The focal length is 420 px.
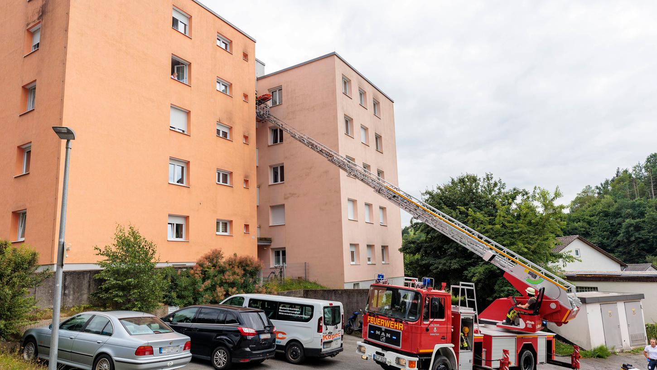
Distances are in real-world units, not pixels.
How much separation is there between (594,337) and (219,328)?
15.7 meters

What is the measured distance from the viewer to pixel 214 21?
2311cm

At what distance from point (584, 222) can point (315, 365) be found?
7323cm

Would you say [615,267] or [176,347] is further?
[615,267]

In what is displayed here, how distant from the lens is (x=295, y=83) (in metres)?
28.8

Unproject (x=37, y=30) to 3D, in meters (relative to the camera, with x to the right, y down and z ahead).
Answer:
(-12.48, -6.62, 18.16)

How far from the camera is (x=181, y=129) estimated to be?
20578 mm

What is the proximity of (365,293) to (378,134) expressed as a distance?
15.5 metres

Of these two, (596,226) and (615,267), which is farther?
(596,226)

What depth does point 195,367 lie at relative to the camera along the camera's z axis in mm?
11289

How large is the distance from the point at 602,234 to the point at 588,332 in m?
62.5

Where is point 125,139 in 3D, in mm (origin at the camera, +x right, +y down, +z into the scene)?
(-8452, -1898, 17625)

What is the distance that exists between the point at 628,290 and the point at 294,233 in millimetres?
19479

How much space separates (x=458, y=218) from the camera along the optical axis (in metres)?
24.1

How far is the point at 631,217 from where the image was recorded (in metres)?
66.8

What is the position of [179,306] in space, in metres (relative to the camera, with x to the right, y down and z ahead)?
(-5.54, 4.51, 15.73)

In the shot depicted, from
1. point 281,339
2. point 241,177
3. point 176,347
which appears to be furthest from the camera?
point 241,177

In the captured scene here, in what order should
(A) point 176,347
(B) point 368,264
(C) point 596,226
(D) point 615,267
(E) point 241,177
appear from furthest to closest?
(C) point 596,226
(D) point 615,267
(B) point 368,264
(E) point 241,177
(A) point 176,347

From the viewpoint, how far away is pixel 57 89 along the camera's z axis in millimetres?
16016

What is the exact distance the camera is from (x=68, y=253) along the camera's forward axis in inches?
593

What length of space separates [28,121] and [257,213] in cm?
1363

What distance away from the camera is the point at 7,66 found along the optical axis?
62.3 feet

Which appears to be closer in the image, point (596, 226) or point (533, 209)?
point (533, 209)
